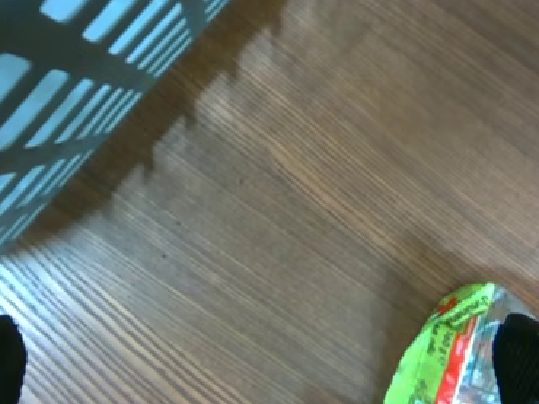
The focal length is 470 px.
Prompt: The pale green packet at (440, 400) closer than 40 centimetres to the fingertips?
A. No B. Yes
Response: B

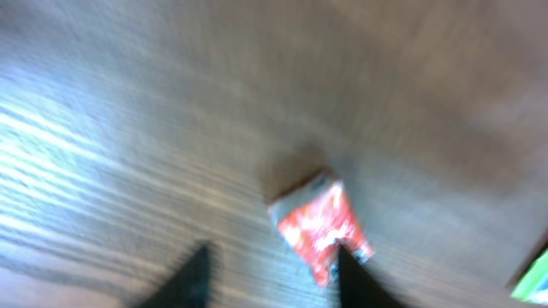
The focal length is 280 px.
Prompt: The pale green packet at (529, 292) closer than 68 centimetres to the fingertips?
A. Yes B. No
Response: A

